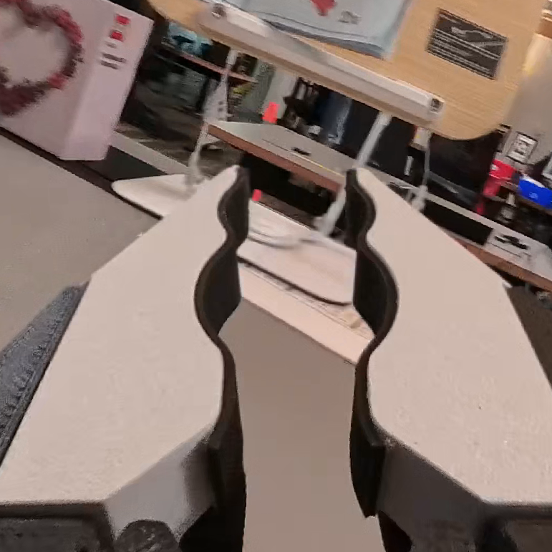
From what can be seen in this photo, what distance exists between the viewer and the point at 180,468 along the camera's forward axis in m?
0.071

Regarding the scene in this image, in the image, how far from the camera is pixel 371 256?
10.2cm

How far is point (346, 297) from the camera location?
461 millimetres

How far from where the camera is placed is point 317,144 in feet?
7.583

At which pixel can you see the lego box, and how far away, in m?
(17,51), 0.495 m

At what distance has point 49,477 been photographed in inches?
2.76

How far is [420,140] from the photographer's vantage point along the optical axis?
323.0cm

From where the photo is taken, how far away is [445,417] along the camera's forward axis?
74 millimetres
